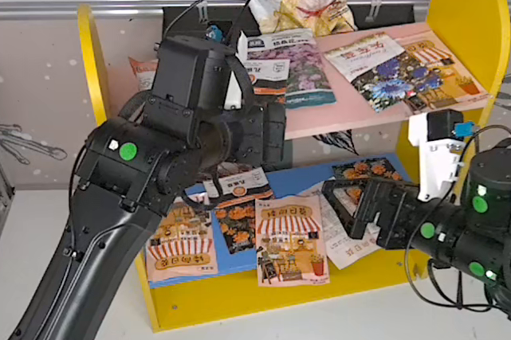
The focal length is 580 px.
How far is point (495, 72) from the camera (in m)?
0.74
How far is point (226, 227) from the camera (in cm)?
97.3
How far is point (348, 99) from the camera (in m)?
0.78
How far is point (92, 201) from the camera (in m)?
0.48
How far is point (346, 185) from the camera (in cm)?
60.1
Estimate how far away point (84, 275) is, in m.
0.47
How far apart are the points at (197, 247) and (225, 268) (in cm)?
5.9
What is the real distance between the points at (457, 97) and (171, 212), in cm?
49.0
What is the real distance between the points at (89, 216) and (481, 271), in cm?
35.3
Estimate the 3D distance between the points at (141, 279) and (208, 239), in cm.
13.0
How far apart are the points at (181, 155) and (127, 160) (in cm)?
4.7
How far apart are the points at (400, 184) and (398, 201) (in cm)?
2.1
